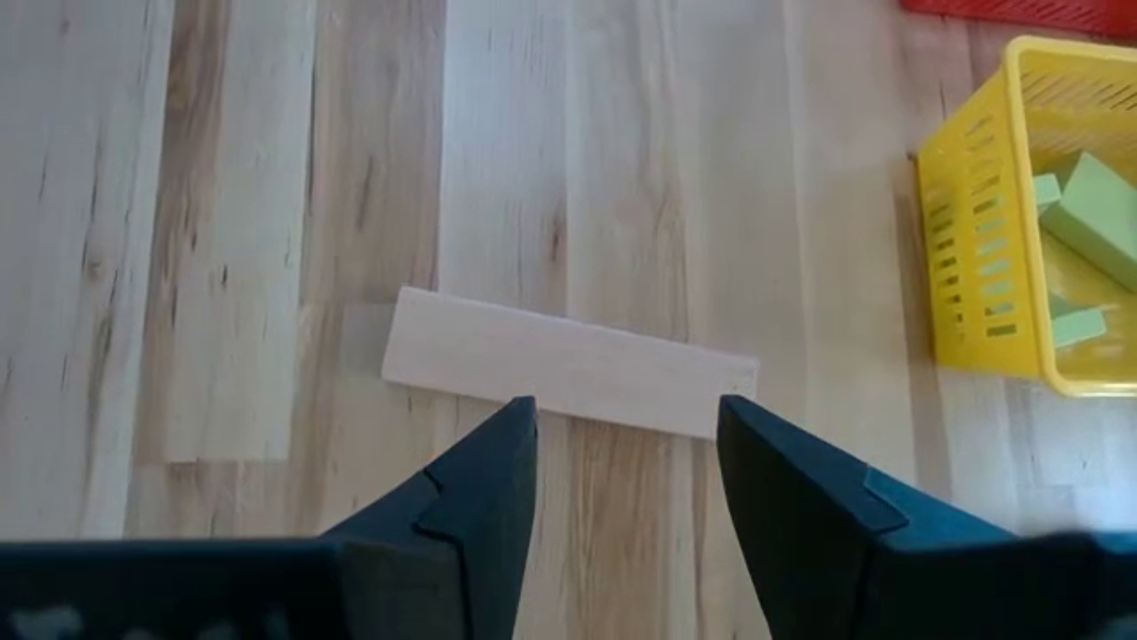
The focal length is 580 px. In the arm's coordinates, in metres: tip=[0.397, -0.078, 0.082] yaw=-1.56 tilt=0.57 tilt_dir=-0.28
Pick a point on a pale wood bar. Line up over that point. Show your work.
Pale wood bar: pixel (569, 376)
Where the gripper would land: (561, 425)
Offset right in the picture ≈ 0.000 m
Offset up in the picture ≈ 0.016 m
Picture right, in the arm's axes = (cos(yaw), sin(yaw)) = (cos(-1.56), sin(-1.56)) = (0.011, -1.000)
Picture up, in the arm's axes = (-sin(yaw), cos(yaw)) = (1.000, 0.011)
Move = offset right * picture right + offset up * picture up = 0.000 * (0.011, -1.000) + 0.016 * (1.000, 0.011) = (0.016, 0.000) m
Goal = tip + move = (0.397, -0.078) + (0.016, 0.000) = (0.413, -0.078) m
Length of the move = sqrt(0.016^2 + 0.000^2) = 0.016 m
Lined up already (within 0.02 m)? 0.016 < 0.02, so yes
